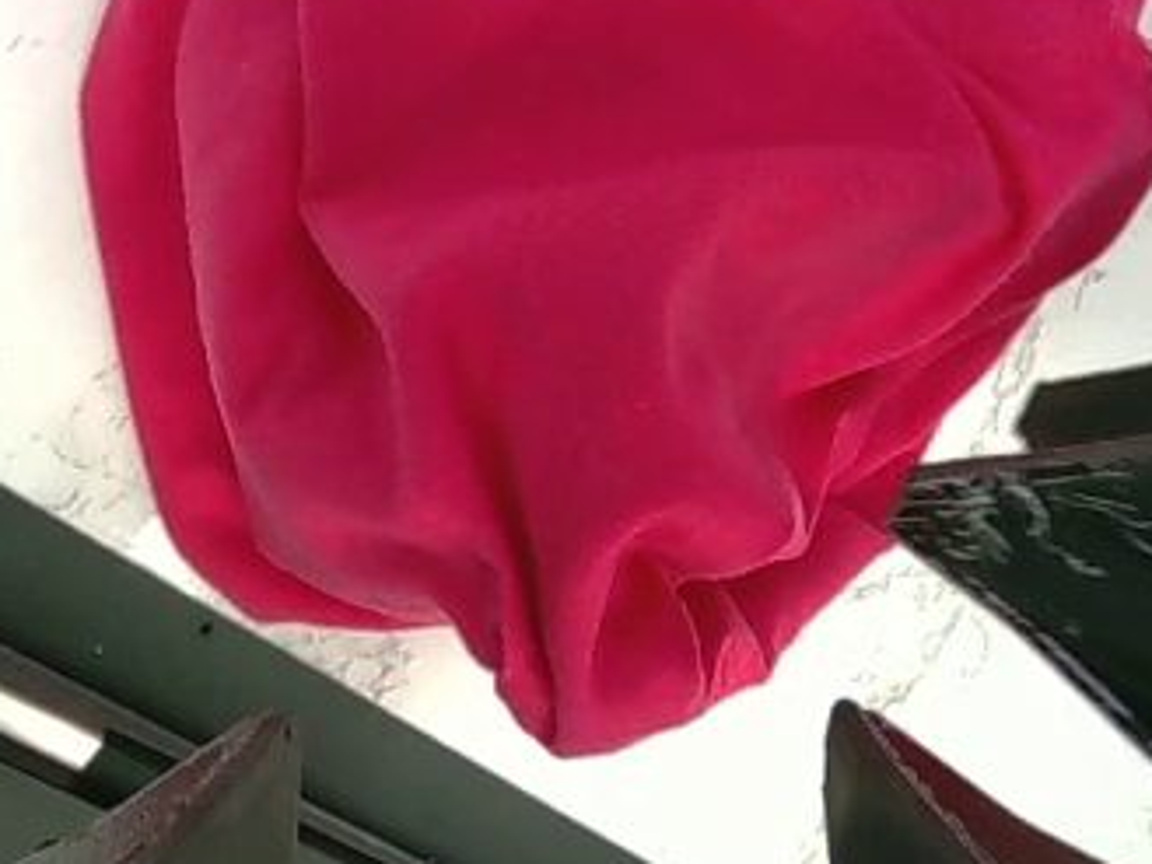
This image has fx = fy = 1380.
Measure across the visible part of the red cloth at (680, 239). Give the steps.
Physical size ≈ 19.9 cm
Endpoints: (103, 239), (1108, 239)
Size in pixels = 1108 − 103 = 1005 px
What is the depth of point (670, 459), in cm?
19.3
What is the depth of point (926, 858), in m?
0.110
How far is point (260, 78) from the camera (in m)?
0.227
